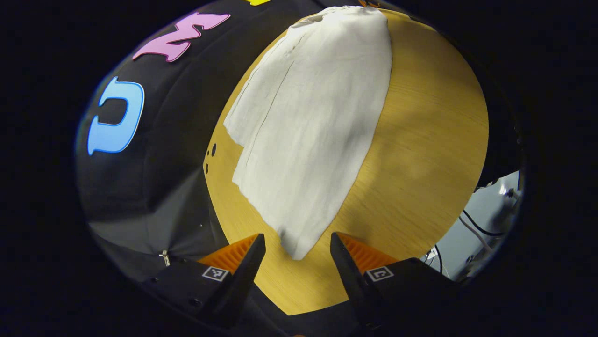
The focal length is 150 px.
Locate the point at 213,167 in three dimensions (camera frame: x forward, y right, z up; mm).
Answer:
(472, -303, 16)

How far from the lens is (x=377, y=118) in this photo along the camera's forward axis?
5.20 inches

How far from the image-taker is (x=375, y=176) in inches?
4.99

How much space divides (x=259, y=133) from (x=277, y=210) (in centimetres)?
17.8

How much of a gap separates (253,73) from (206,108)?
26.7 cm

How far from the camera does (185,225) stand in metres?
0.505

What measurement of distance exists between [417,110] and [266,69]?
0.427m

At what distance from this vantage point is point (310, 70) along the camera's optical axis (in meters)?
0.212

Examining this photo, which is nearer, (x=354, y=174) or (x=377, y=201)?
(x=377, y=201)

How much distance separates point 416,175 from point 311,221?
12.2cm

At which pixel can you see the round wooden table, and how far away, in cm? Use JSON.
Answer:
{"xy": [421, 140], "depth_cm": 10.0}

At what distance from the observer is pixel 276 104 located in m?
0.264

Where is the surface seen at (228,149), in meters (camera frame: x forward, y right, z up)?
(0.401, -0.208, 0.076)

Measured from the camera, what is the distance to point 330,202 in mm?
153

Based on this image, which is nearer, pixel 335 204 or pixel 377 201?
pixel 377 201

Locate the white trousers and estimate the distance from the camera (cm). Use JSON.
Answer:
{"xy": [308, 121], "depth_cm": 19.7}

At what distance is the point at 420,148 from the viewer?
100mm

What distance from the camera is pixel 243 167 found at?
0.986 feet

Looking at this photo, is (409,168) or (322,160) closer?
(409,168)
